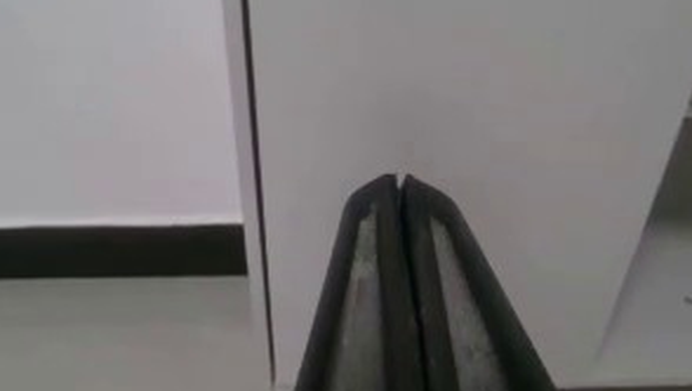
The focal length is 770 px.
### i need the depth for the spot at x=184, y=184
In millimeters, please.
about 714 millimeters

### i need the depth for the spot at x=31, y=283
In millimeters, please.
about 765 millimeters

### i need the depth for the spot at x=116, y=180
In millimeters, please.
about 707 millimeters

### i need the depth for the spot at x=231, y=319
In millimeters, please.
about 735 millimeters

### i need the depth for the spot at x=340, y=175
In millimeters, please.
about 404 millimeters

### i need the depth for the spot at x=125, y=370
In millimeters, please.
about 690 millimeters

